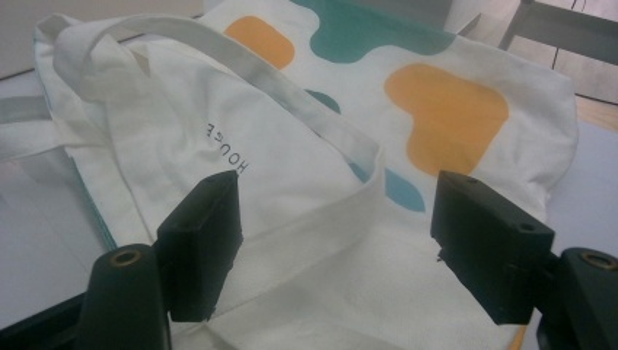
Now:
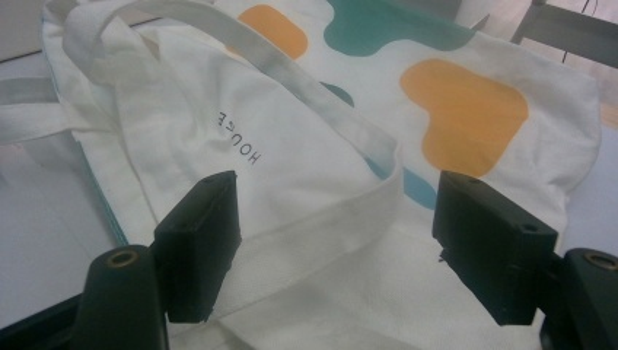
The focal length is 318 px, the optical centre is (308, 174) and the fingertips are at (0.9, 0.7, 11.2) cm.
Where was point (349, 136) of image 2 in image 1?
[335, 142]
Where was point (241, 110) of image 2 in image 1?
[228, 120]
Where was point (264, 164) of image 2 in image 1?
[252, 172]
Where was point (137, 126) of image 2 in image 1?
[128, 140]
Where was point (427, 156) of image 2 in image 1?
[412, 159]
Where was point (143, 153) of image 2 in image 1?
[134, 166]
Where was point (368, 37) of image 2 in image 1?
[353, 44]
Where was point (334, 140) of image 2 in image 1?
[318, 147]
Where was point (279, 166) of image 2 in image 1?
[265, 174]
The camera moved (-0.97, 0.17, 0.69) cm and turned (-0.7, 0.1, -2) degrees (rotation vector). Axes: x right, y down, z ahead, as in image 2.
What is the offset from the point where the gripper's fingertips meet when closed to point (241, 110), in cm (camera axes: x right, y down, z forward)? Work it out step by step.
Match in image 1: (228, 120)
Lens distortion: small, but the parallax is too slight for a reliable depth
Depth: about 23.2 cm
Right of the camera = (x - centre x) * depth / focal length = (241 - 308) * 23.2 / 318 = -4.9 cm
Down from the camera = (y - centre y) * depth / focal length = (110 - 174) * 23.2 / 318 = -4.7 cm
From the fingertips = (right, down, depth) - fingertips = (-4.9, -4.7, 23.2) - (0.9, 0.7, 11.2) = (-5.8, -5.4, 12.0) cm
If I closed now, would that point be between the fingertips? no
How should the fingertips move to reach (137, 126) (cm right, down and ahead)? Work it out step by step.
Match in image 1: (128, 140)
Lens distortion: small
Without the rotation = (128, 140) rotated by (0.7, -0.1, 2) degrees = (128, 130)
Parallax in x = 128 - 137 = -9 px, too small to triangulate
Depth: about 21.1 cm
Right of the camera = (x - centre x) * depth / focal length = (137 - 308) * 21.1 / 318 = -11.3 cm
Down from the camera = (y - centre y) * depth / focal length = (126 - 174) * 21.1 / 318 = -3.2 cm
From the fingertips = (right, down, depth) - fingertips = (-11.3, -3.2, 21.1) - (0.9, 0.7, 11.2) = (-12.2, -3.9, 9.9) cm
If I closed now, would that point be between the fingertips? no
